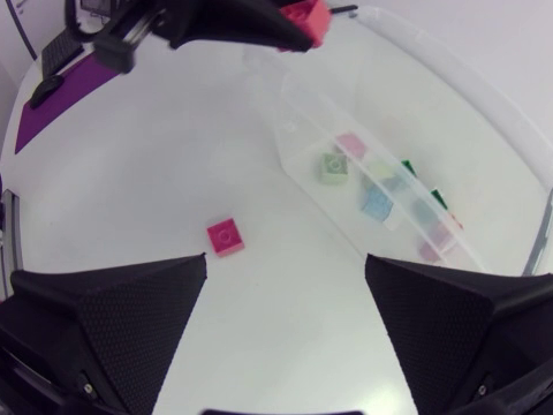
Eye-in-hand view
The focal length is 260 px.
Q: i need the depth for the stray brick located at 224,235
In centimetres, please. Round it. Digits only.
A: 28
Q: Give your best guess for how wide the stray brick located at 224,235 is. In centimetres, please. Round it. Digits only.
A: 3
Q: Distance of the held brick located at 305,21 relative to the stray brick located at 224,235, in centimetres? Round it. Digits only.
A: 22
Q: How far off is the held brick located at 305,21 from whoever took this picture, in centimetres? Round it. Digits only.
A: 13
